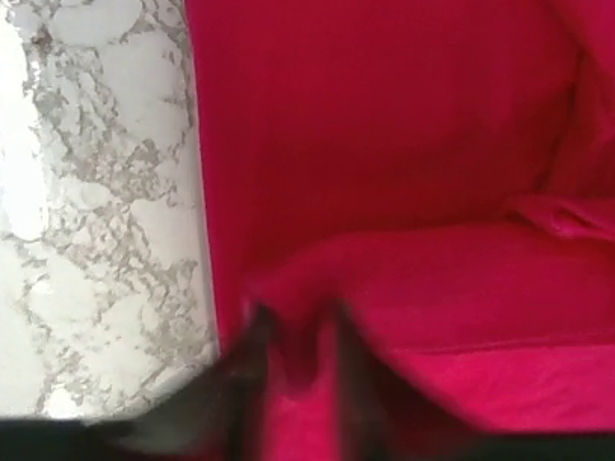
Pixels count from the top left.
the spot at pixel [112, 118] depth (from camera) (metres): 0.166
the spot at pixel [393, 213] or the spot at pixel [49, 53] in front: spot at pixel [49, 53]
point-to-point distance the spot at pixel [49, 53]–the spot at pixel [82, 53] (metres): 0.008
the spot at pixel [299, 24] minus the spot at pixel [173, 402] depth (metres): 0.074
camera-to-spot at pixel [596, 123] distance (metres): 0.180
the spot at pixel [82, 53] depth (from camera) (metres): 0.156
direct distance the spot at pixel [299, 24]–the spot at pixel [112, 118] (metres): 0.058
